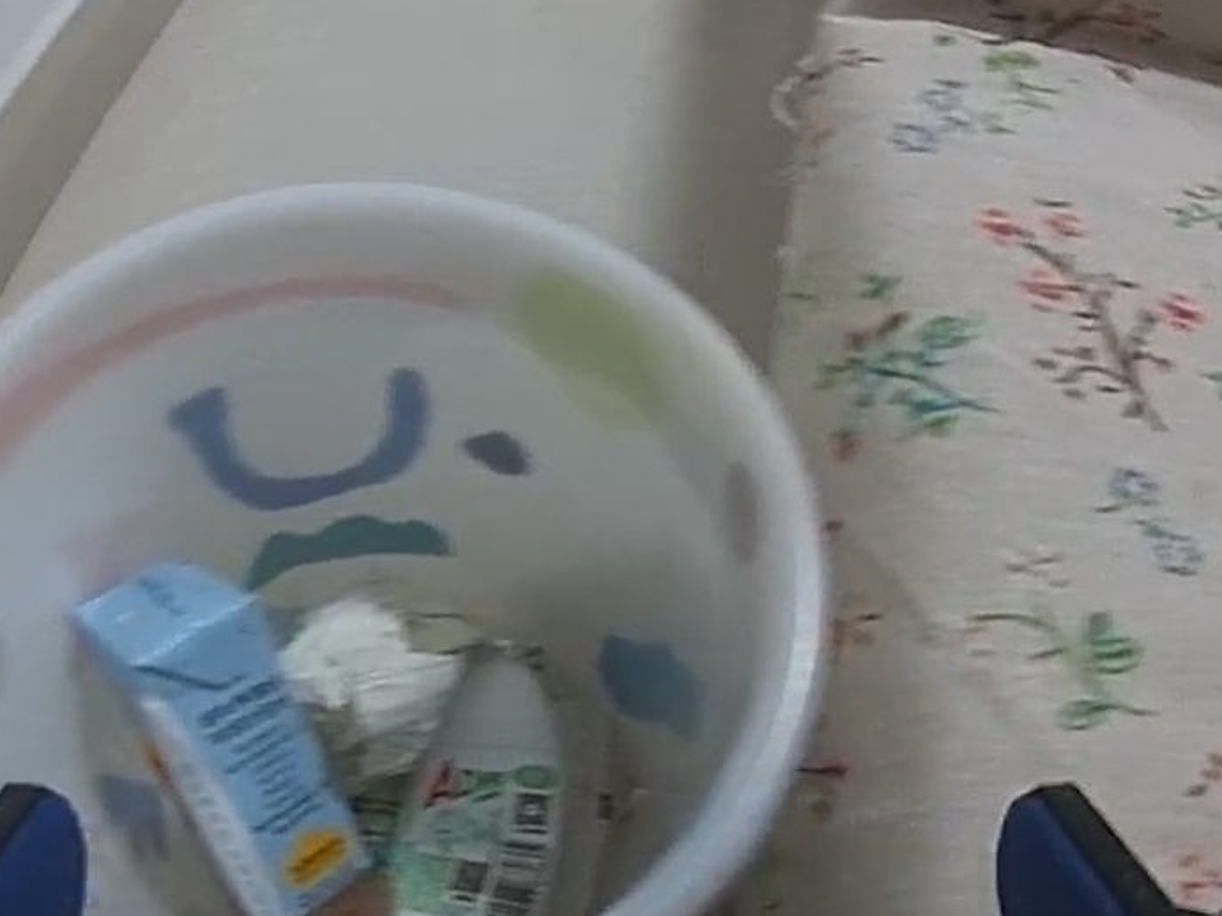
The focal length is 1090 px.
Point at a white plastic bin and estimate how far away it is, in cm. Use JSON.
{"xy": [439, 398], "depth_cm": 29.3}
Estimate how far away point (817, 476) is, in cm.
21.2
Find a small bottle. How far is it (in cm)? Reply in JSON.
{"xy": [478, 837], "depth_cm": 31.1}
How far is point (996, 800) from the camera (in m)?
0.15
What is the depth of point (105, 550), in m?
0.27
